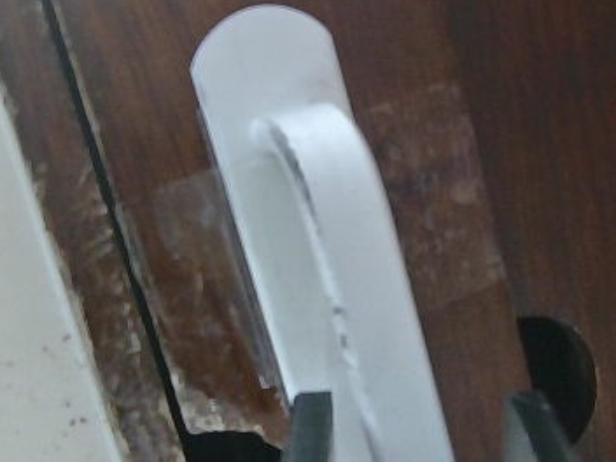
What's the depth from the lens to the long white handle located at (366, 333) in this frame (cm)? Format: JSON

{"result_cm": 14.6}

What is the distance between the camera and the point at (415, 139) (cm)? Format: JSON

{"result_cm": 18.1}

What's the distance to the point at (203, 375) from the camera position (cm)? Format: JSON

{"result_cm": 17.5}

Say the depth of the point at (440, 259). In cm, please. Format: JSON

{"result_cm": 18.6}

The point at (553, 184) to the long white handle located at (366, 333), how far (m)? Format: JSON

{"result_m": 0.072}

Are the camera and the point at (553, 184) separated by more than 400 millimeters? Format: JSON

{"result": false}

